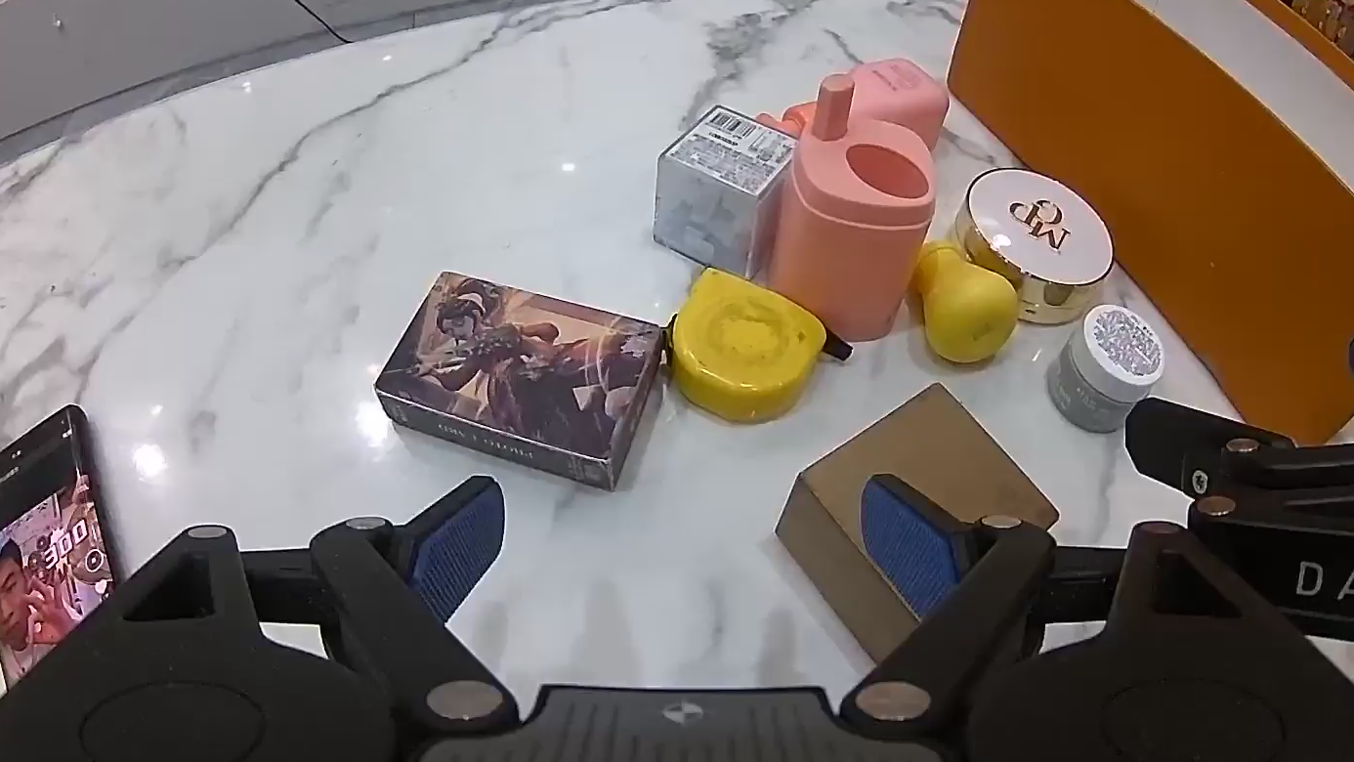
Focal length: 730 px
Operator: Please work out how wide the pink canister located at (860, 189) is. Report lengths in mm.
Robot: That'd be about 48 mm.
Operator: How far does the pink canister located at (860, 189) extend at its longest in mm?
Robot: Probably 71 mm.
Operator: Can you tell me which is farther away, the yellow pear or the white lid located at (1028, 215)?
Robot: The white lid is deeper.
